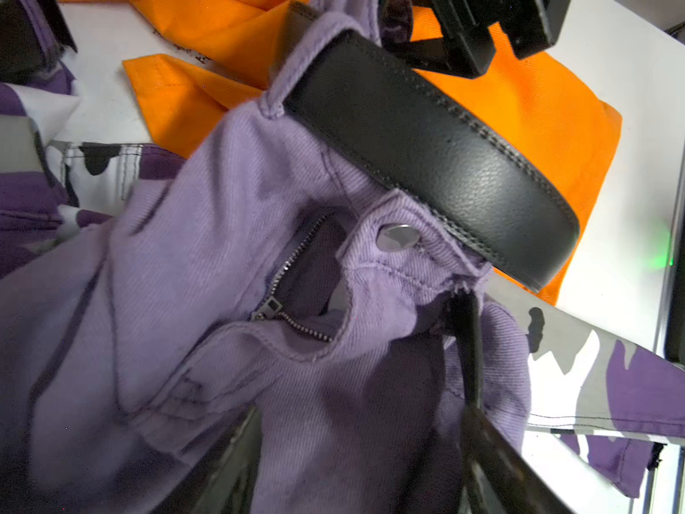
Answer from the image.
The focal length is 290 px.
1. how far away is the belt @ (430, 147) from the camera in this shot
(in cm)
7.8 cm.
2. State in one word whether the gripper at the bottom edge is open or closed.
Open
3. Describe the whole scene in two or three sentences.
A purple denim-like garment with an open zip and a metal button lies crumpled in the foreground, with a black leather belt threaded through its loops. Behind it are bright orange fabric and pieces of purple, grey and white camouflage cloth on a white surface. Dark gripper fingers show at the bottom edge.
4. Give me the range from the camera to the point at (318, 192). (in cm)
10.0 cm.
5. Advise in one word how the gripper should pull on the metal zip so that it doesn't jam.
Gently
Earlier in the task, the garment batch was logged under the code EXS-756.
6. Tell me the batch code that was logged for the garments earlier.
The garment batch was logged under the code EXS-756.
